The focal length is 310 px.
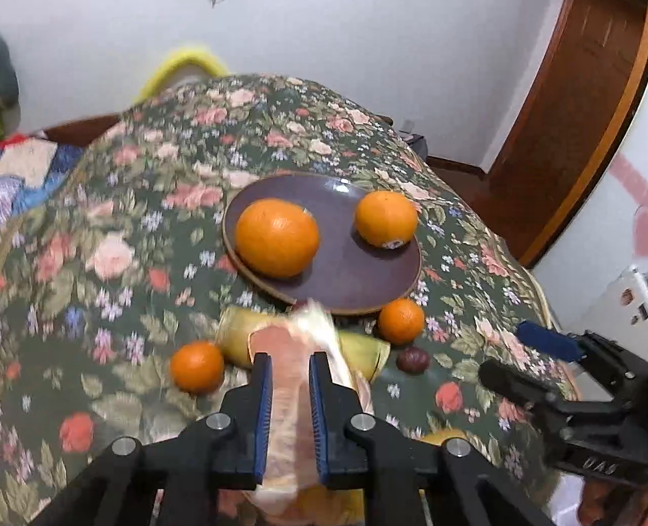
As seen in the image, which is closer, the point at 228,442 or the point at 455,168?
the point at 228,442

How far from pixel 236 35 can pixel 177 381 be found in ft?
4.783

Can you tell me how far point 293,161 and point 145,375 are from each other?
0.361 m

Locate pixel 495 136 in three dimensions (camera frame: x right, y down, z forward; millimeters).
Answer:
(1346, -992, 2010)

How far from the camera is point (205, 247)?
0.838 feet

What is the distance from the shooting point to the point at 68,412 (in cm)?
12.3

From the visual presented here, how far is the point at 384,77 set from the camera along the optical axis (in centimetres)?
146.7

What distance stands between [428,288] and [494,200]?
2211mm

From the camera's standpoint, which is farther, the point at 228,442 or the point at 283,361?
the point at 283,361

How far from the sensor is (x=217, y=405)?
169mm

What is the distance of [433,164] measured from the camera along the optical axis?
6.835ft

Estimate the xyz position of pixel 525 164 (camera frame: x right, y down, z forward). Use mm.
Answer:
(1448, -717, 1805)

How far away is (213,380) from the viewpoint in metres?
0.168

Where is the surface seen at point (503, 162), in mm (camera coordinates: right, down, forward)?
(1376, -776, 1990)

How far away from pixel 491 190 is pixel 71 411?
259.6 centimetres

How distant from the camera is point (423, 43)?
4.391 feet

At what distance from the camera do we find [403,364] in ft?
0.733

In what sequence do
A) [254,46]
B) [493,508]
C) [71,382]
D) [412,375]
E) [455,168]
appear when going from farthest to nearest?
1. [455,168]
2. [254,46]
3. [412,375]
4. [71,382]
5. [493,508]

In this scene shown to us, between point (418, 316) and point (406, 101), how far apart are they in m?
1.775

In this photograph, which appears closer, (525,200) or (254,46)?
(254,46)

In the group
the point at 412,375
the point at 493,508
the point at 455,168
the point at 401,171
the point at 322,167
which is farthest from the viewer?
the point at 455,168

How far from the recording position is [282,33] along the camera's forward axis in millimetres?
1137

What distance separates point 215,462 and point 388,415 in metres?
0.162
